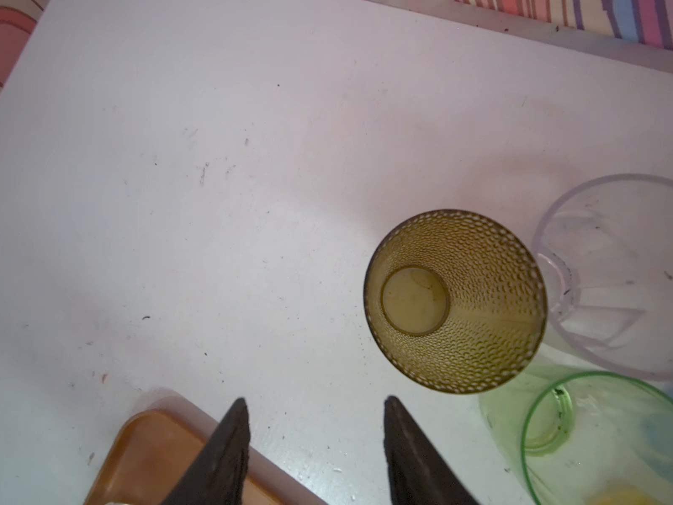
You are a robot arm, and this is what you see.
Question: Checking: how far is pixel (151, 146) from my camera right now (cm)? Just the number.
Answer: 27.5

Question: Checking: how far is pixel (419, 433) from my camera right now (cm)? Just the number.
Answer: 7.7

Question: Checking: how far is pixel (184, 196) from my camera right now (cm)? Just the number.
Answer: 26.2

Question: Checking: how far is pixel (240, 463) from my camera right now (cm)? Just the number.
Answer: 7.9

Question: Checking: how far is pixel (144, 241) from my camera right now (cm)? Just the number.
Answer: 25.9

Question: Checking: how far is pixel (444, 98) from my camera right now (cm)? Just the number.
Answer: 25.1

